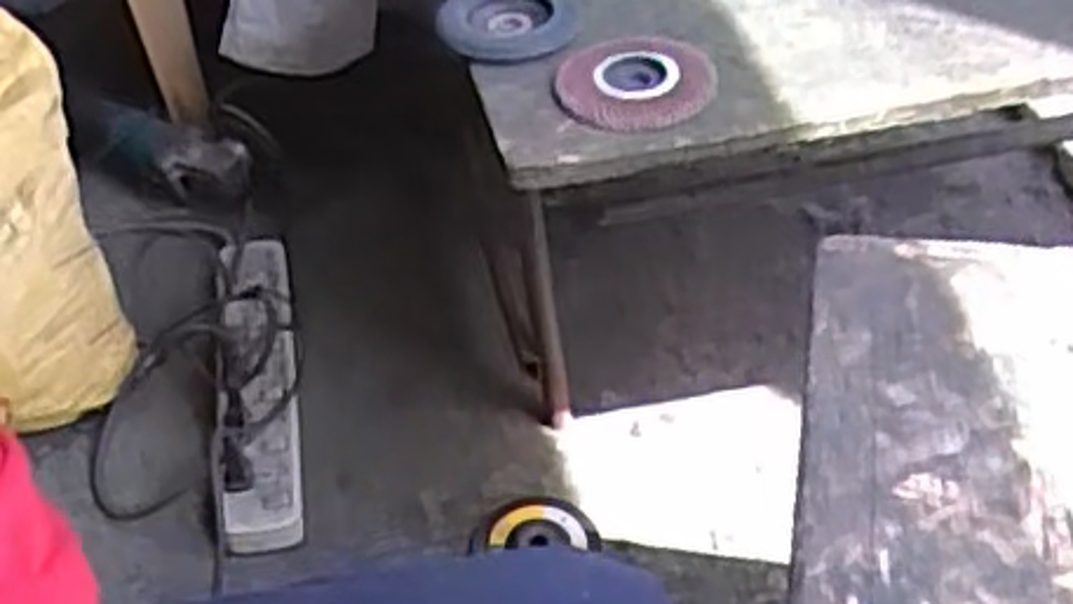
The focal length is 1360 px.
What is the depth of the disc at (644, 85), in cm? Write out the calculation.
Endpoints: (551, 85), (717, 85)
True span ≈ 9.9 cm
Apparent span = 717 - 551 = 166 px
Depth = focal length · true span / apparent span = 1360 · 9.9 / 166 = 81.1 cm
